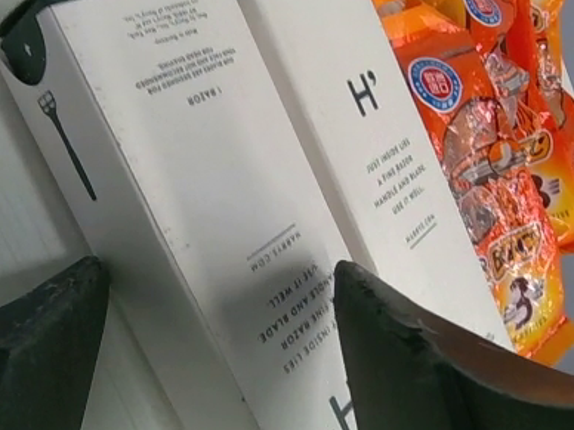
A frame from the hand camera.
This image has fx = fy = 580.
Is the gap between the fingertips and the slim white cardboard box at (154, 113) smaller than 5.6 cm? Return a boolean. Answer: True
